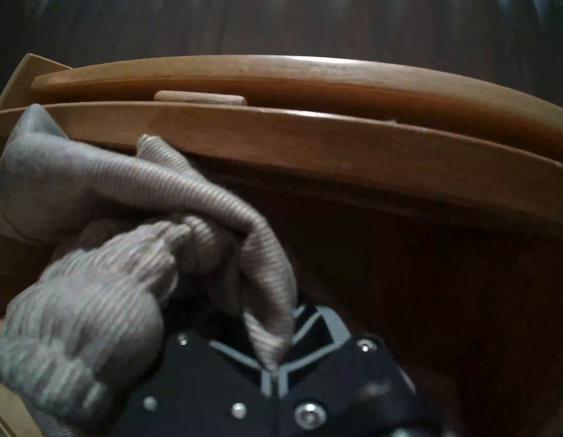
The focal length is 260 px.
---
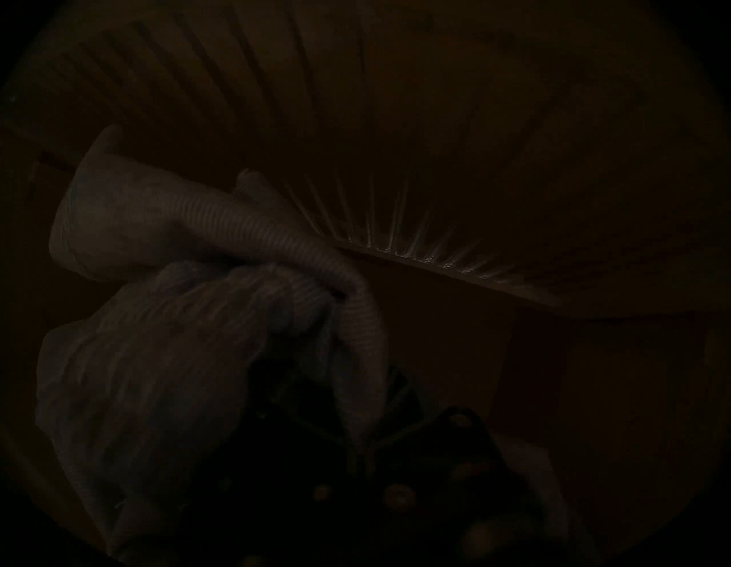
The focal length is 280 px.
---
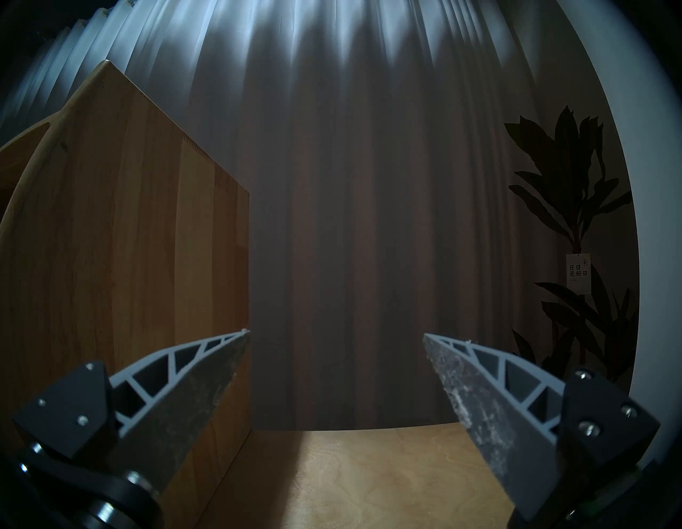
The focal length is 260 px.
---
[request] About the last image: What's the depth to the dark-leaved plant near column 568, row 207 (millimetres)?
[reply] About 627 millimetres.
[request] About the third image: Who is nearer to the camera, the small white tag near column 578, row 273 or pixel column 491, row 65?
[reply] I'd say the small white tag near column 578, row 273.
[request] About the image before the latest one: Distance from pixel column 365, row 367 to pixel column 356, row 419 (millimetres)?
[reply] Straight line: 15 millimetres.
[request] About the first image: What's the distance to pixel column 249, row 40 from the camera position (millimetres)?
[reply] Estimated at 938 millimetres.
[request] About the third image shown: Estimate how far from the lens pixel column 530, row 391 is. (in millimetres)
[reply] Looks like 63 millimetres.
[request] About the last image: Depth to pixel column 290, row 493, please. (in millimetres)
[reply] Maybe 263 millimetres.
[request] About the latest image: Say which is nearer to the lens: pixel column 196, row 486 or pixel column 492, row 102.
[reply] Pixel column 196, row 486 is closer.
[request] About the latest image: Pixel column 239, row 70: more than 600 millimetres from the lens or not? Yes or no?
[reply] Yes
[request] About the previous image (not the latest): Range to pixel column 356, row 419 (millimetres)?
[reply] 75 millimetres.
